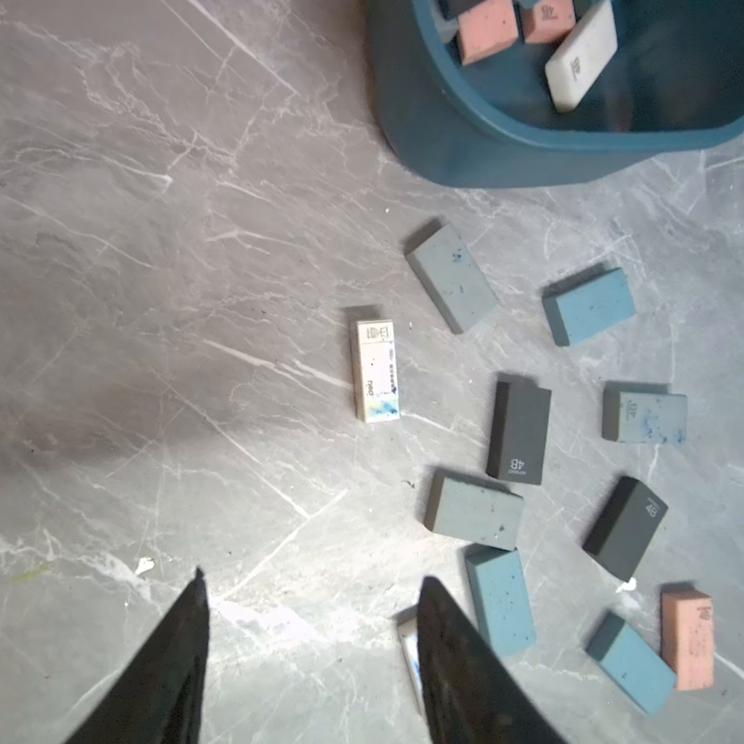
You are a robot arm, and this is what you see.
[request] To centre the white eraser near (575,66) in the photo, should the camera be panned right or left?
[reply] right
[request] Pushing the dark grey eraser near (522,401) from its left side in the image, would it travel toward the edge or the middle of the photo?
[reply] the edge
